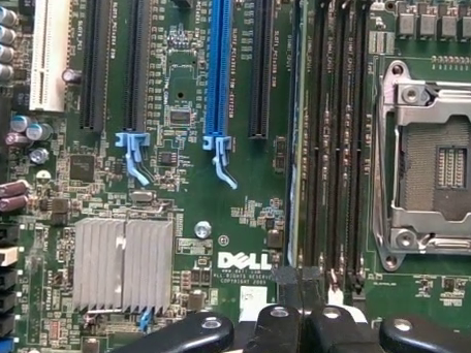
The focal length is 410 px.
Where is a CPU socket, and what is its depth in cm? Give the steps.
Location: (451, 192)
Edge pixels: (451, 254), (454, 83)
Span in the image = sqrt((454 - 451)**2 + (254 - 83)**2) = 171 px
Actual span ~ 8.4 cm
Depth = focal length * actual span / span in the image = 410 * 8.4 / 171 = 20.1 cm
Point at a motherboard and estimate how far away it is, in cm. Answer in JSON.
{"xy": [263, 81], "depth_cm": 19.8}
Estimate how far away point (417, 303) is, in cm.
20.0
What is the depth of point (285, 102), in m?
0.203
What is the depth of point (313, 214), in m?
0.198
